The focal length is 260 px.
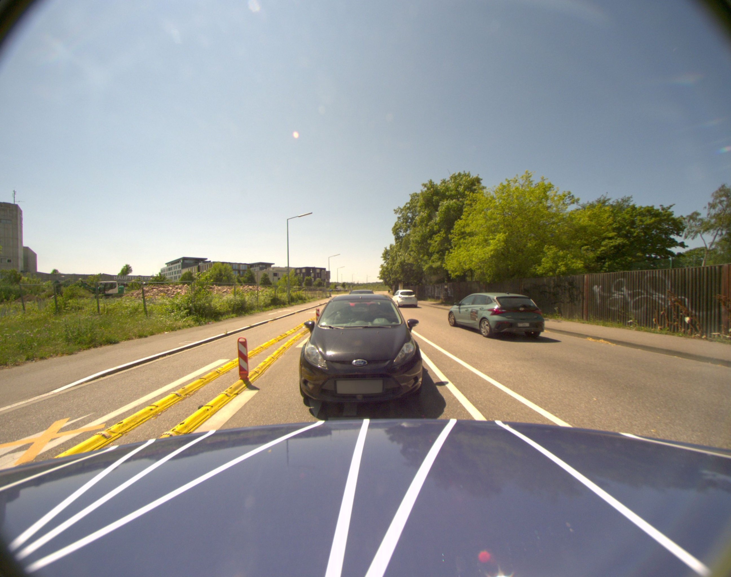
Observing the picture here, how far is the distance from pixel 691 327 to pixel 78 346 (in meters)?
17.3

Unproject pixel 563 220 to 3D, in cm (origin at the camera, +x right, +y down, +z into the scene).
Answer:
(1011, -367, 1323)

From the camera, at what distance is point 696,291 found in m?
7.47

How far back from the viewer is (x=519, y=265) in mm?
13638

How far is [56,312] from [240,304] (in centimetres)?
1052

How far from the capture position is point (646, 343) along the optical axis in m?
7.42

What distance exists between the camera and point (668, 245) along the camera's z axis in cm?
4156

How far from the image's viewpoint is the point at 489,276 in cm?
1716

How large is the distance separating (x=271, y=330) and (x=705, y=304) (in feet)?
46.6

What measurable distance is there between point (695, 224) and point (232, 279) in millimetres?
97766

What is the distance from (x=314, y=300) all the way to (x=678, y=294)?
31712 mm

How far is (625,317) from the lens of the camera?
9.32 m

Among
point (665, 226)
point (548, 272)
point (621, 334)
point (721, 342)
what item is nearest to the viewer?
point (721, 342)

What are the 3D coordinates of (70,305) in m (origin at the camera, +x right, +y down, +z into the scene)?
(-17.72, 0.86, 15.37)

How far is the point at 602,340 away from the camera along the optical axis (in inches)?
310

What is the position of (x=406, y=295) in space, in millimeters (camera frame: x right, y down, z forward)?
(3238, 315, 21078)

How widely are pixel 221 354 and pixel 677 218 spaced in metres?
67.2

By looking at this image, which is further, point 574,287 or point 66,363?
point 574,287

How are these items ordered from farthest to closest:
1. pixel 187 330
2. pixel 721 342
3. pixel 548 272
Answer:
pixel 548 272, pixel 187 330, pixel 721 342

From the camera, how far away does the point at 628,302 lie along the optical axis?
9.25 m

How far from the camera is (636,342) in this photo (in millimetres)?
7549

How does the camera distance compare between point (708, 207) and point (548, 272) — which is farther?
point (708, 207)

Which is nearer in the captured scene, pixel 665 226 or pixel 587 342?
pixel 587 342
